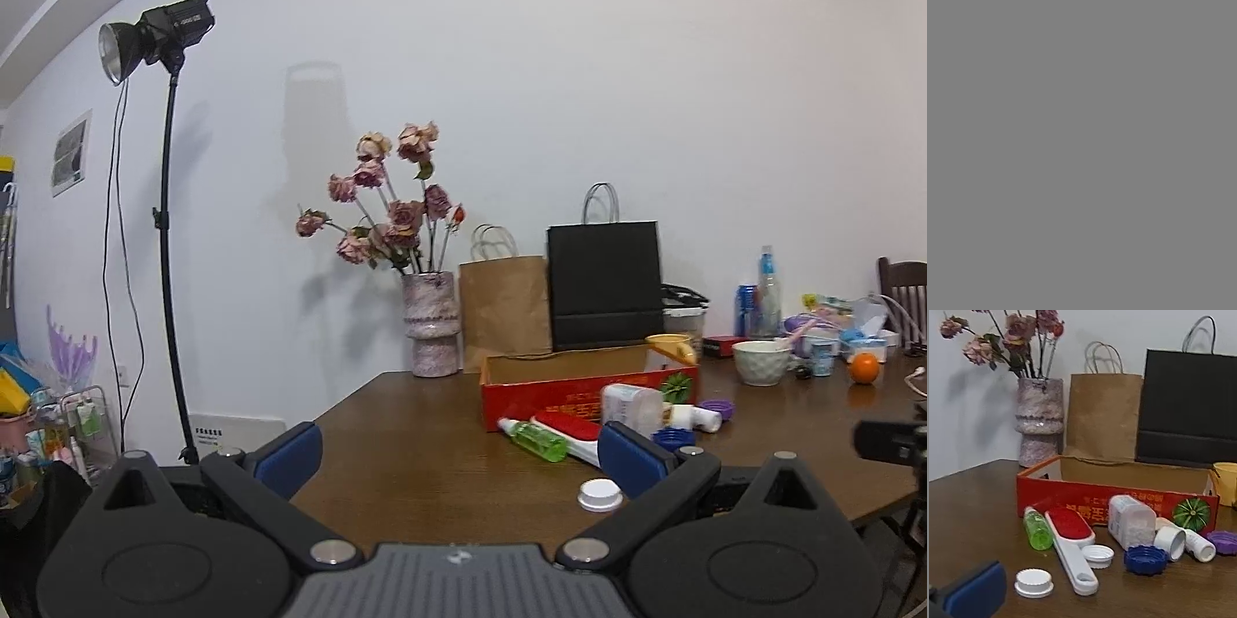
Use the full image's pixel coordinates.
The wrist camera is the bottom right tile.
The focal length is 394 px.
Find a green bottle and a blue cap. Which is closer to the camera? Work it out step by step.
Green bottle: pixel (1038, 527), depth ≈ 52.5 cm
Blue cap: pixel (1146, 559), depth ≈ 47.4 cm
Compare the depths: 47.4 < 52.5
Closer to the camera: blue cap
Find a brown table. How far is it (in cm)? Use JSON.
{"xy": [1187, 608], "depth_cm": 40.2}
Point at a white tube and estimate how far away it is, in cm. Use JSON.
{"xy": [1197, 545], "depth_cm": 52.3}
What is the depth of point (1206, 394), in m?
0.908
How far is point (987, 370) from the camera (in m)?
1.135
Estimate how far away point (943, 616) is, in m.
0.073
